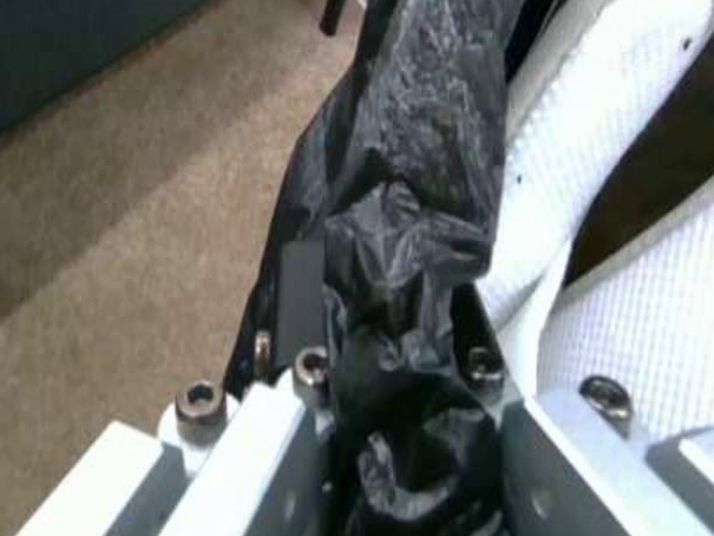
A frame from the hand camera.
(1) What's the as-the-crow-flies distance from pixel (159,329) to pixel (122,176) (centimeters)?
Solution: Approx. 14.2 cm.
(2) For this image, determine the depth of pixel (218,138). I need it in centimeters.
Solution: Approx. 66.3 cm.
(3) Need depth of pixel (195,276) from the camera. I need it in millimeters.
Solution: Approx. 571 mm.
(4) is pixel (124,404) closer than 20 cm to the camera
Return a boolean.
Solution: False
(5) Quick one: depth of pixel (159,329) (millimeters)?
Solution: Approx. 533 mm.
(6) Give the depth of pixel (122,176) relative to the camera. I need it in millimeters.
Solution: Approx. 590 mm.
